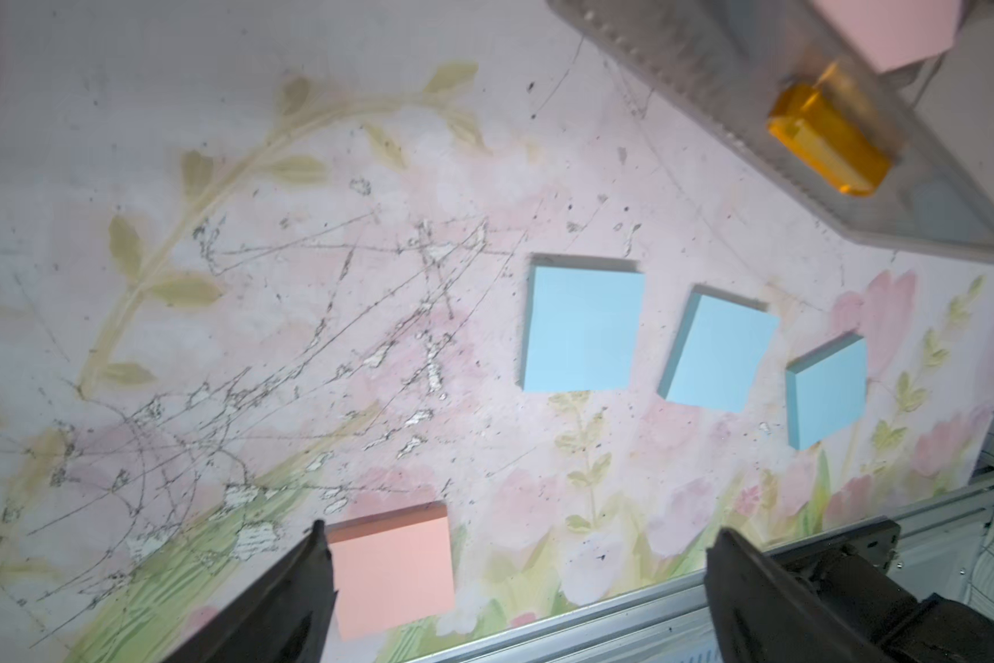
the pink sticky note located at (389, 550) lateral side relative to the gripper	Left
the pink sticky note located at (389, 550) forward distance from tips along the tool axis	102 mm
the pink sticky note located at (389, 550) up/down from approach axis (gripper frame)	Down: 141 mm
